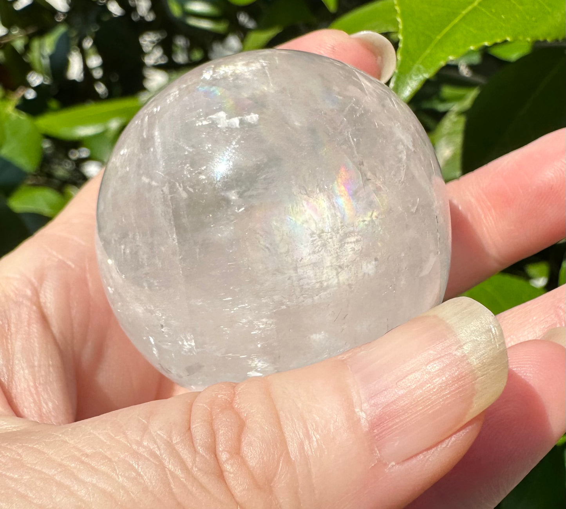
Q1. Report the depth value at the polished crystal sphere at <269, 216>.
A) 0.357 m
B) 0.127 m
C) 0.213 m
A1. B

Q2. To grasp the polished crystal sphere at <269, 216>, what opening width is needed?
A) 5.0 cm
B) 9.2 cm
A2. A

